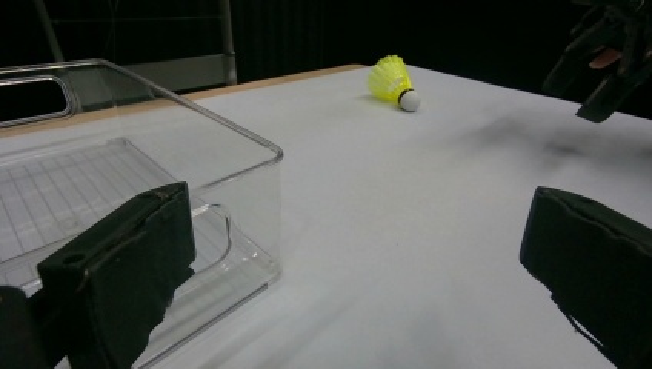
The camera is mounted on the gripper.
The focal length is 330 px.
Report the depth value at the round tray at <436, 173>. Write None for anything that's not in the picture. None
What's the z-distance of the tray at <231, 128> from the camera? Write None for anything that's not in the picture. 0.181 m
